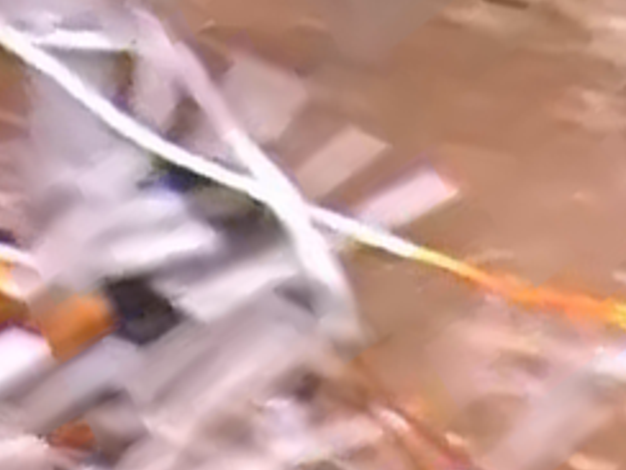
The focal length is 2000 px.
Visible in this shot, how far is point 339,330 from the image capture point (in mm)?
863

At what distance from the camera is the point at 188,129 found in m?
0.999

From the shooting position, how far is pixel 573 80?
1.181m

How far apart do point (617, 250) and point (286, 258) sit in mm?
198

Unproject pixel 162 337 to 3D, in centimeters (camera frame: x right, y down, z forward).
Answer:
(-6.8, 4.6, 90.3)

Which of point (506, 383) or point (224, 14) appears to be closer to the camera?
point (506, 383)

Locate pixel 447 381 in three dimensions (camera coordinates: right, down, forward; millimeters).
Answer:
(61, 66, 912)

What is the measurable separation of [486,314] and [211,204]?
139 mm

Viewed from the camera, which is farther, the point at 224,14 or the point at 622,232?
the point at 224,14

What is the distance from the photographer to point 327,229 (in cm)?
93.7

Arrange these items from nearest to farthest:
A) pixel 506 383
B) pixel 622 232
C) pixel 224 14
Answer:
pixel 506 383
pixel 622 232
pixel 224 14

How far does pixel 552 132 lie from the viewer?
43.44 inches

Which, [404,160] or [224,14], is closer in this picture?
[404,160]

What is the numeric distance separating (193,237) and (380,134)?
0.123m

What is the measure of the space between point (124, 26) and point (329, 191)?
0.171 meters

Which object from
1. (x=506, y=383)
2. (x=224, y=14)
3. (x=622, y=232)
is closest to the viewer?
(x=506, y=383)

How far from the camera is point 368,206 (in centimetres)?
95.7

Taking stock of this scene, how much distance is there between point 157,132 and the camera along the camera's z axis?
0.960m

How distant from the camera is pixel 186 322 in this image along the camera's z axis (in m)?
0.910

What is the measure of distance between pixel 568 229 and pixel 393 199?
4.67 inches

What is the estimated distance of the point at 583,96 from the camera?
45.66 inches

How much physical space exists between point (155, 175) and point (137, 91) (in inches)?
3.13

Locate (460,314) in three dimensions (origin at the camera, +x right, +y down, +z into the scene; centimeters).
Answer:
(6.9, 3.7, 93.8)
